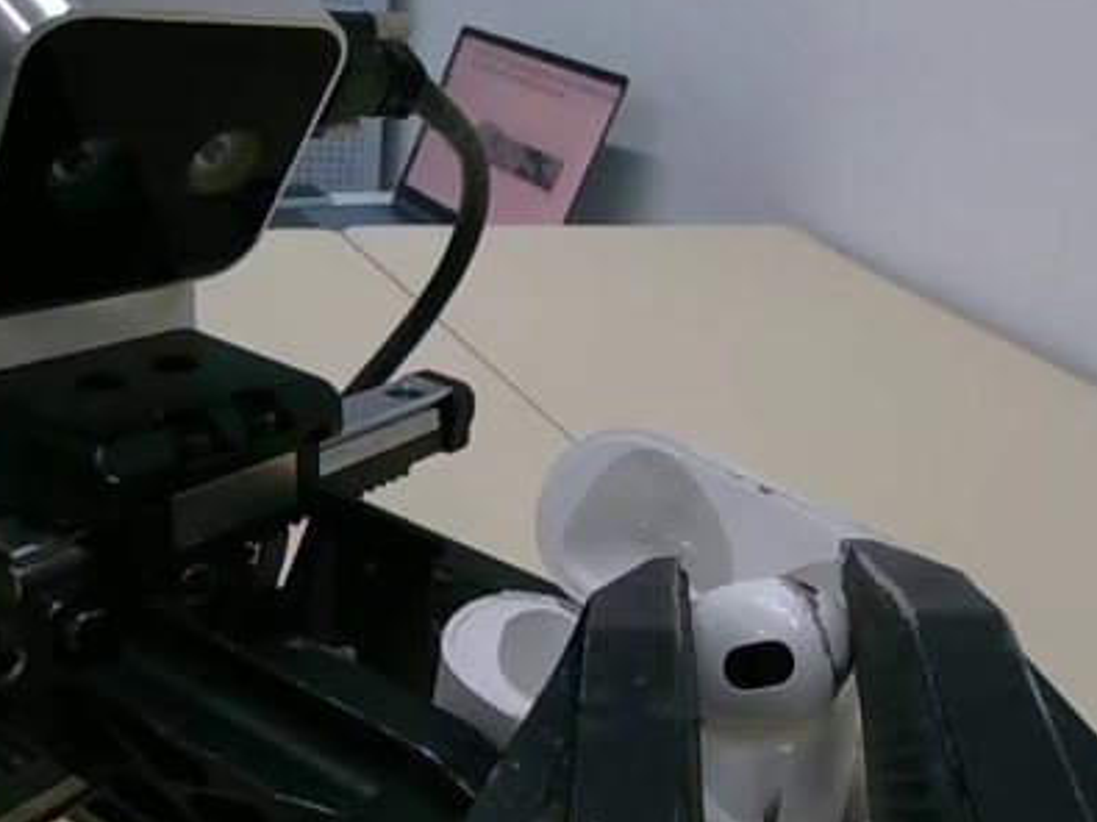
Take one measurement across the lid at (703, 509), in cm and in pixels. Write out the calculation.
Physical span ~ 3.1 cm
Opposite edges: (536, 517), (813, 505)
Span in pixels = sqrt((813 - 536)**2 + (517 - 505)**2) = 277 px
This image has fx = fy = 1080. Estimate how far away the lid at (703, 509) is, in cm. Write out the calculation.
Distance = focal length * physical span / span in pixels = 1080 * 3.1 / 277 = 12.1 cm
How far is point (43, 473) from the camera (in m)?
0.120
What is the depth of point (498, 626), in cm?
11.7
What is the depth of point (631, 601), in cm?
8.4
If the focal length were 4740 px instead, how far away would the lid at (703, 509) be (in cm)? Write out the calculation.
Distance = focal length * physical span / span in pixels = 4740 * 3.1 / 277 = 53.0 cm
